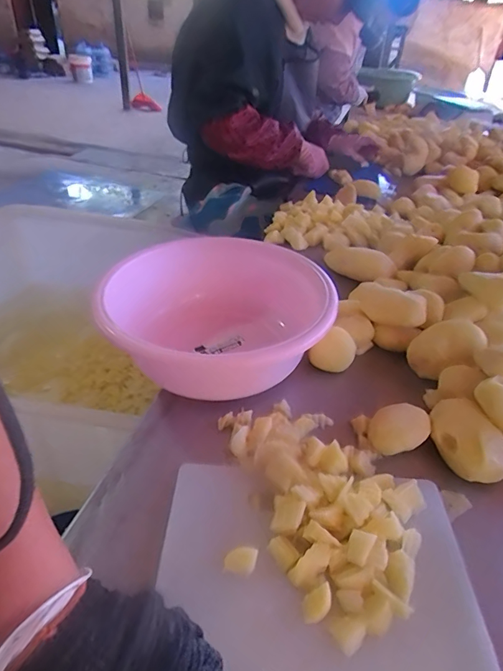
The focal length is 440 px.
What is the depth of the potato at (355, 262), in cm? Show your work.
Edge pixels: (324, 262), (395, 267)
Real size ≈ 12.6 cm
Apparent size = sqrt((395 - 324)^2 + (267 - 262)^2) = 71 px
Depth = focal length * real size / apparent size = 440 * 12.6 / 71 = 78.1 cm
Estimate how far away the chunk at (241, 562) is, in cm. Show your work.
Edge pixels: (223, 560), (257, 560)
Real size ≈ 2.7 cm
Apparent size = 257 - 223 = 34 px
Depth = focal length * real size / apparent size = 440 * 2.7 / 34 = 34.9 cm
